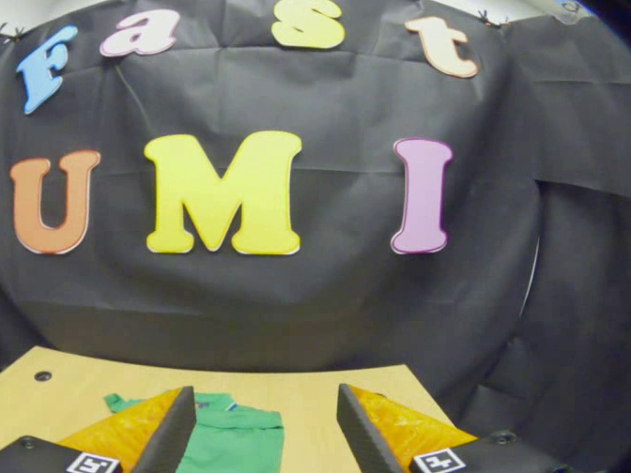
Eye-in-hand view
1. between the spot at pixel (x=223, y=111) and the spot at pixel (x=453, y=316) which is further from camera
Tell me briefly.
The spot at pixel (x=453, y=316) is deeper.
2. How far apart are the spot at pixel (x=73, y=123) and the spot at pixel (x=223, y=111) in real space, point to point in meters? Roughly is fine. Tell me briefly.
Just about 0.40 metres.
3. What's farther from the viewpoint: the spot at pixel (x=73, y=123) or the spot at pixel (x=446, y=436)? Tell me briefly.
The spot at pixel (x=73, y=123), I'd say.
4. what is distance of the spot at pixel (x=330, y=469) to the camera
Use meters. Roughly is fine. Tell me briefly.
I'd estimate 0.37 metres.
